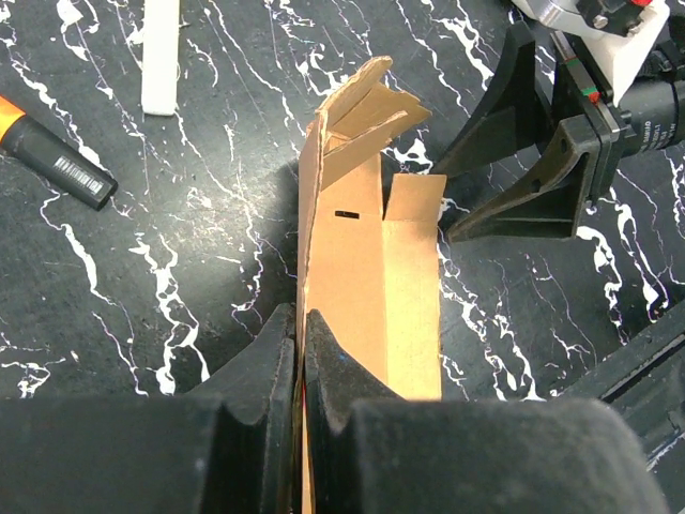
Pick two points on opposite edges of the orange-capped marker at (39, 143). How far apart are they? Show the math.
Physical span ≈ 2.7 cm
Opposite edges: (25, 163), (49, 130)
Span in the image = √((49 - 25)² + (163 - 130)²) = 41 px
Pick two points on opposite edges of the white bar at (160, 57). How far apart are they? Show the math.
Physical span ≈ 2.4 cm
Opposite edges: (142, 57), (177, 58)
Span in the image = √((177 - 142)² + (58 - 57)²) = 35 px
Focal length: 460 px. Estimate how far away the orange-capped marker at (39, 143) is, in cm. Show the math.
Distance = focal length × physical span / span in the image = 460 × 2.7 / 41 = 30.3 cm
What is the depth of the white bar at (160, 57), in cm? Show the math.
Distance = focal length × physical span / span in the image = 460 × 2.4 / 35 = 31.5 cm
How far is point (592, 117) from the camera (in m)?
0.234
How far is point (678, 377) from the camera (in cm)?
42.5
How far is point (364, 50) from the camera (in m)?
0.374
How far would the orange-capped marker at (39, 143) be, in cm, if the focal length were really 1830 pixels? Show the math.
Distance = focal length × physical span / span in the image = 1830 × 2.7 / 41 = 120.5 cm
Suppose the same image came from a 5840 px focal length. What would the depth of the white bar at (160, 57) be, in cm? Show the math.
Distance = focal length × physical span / span in the image = 5840 × 2.4 / 35 = 400.5 cm
